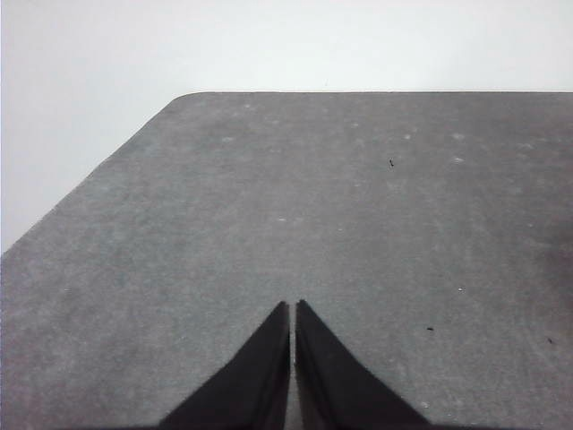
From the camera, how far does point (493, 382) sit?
232 millimetres

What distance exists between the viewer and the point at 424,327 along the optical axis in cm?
26.6

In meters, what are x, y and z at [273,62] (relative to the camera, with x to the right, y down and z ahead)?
(-0.033, -0.255, 0.677)

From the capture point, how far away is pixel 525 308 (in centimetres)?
27.8

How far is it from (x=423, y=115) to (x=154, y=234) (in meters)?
0.425

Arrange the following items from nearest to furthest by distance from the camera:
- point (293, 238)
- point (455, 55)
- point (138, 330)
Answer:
point (138, 330) → point (293, 238) → point (455, 55)

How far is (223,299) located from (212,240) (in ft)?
0.244

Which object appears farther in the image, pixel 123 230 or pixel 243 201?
pixel 243 201

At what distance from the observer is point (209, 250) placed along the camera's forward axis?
340mm

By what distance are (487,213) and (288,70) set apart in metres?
0.432

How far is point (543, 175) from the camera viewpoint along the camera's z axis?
43.5 cm

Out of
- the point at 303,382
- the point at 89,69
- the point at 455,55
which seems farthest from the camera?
the point at 89,69

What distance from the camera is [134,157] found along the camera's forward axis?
1.635 feet

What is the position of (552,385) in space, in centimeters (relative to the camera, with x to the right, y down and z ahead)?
(14.6, 9.6, 22.9)

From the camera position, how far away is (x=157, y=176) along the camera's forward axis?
455mm

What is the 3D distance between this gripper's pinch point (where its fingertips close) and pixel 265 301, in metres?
0.170

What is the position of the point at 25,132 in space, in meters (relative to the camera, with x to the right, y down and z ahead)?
(-0.496, -0.155, 0.756)

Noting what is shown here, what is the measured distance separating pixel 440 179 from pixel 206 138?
0.993ft

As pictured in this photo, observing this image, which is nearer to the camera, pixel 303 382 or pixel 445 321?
pixel 303 382

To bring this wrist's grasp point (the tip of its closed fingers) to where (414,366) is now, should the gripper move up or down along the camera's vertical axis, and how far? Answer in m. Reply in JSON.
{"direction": "down", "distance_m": 0.060}

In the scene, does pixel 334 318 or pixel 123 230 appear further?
pixel 123 230

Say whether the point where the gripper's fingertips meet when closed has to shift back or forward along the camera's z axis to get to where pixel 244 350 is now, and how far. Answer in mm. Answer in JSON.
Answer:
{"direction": "back", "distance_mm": 32}

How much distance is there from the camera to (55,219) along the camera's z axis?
0.386 meters

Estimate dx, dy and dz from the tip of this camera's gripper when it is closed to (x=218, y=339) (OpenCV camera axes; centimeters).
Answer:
(-4.9, 5.0, 13.8)

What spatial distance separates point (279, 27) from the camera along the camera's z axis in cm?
64.8

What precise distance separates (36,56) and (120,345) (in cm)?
63.7

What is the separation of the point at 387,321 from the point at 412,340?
20mm
